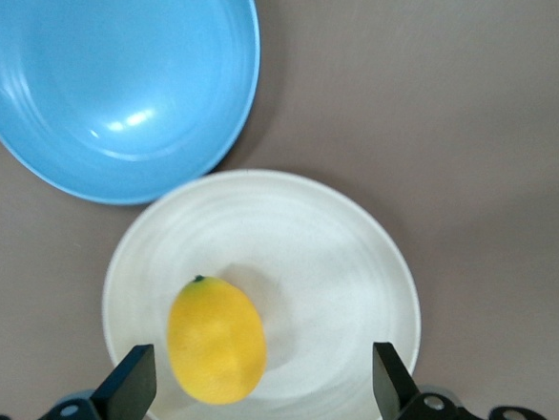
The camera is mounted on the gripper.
Query: Give me the depth of the beige plate at (x=363, y=271). (Unit: cm) Answer in JSON.
Result: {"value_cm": 24.4}
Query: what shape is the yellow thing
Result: It's an oval with a small dark tip at one end.
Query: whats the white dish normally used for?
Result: serving or holding food
Query: Estimate the camera's range to pixel (x=155, y=209). (Unit: cm) Answer in JSON.
Result: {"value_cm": 24.5}
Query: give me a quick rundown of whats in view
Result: A yellow lemon sits on a white plate, with a shiny blue dish at the upper left. Both dishes are on a plain grey-brown surface. The two dark gripper fingers show at the bottom edge.
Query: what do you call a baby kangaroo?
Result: a joey
Query: From this vantage point, how far off is the lemon at (x=217, y=342)? (Unit: cm) Answer in JSON.
Result: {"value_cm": 21.8}
Query: Estimate the camera's range to pixel (x=310, y=204). (Unit: cm) Answer in JSON.
Result: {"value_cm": 23.8}
